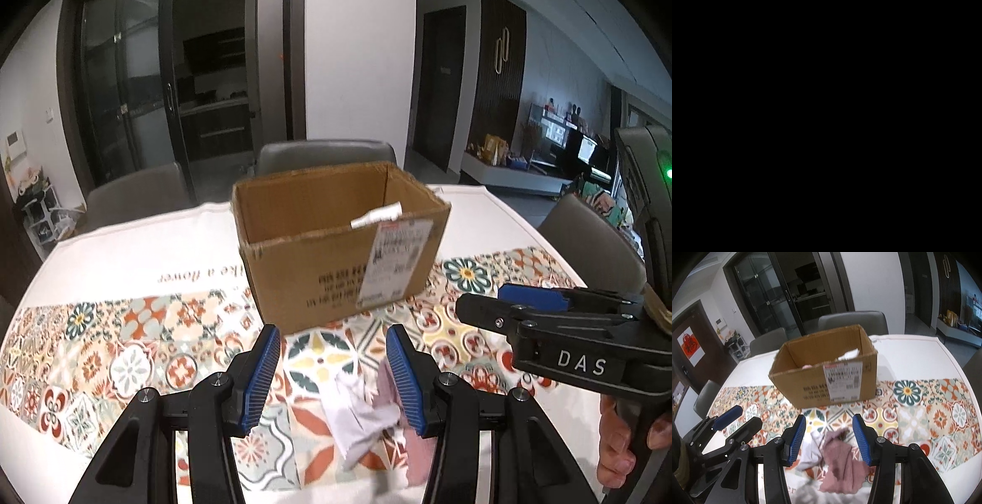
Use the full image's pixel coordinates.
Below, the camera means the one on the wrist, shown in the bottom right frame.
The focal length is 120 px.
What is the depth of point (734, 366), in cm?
168.9
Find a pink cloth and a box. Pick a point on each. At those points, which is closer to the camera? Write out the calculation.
Pink cloth: pixel (842, 461), depth ≈ 20.5 cm
Box: pixel (827, 372), depth ≈ 22.8 cm
Compare the depths: 20.5 < 22.8
Answer: pink cloth
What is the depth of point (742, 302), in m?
1.09
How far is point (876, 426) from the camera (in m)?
0.26
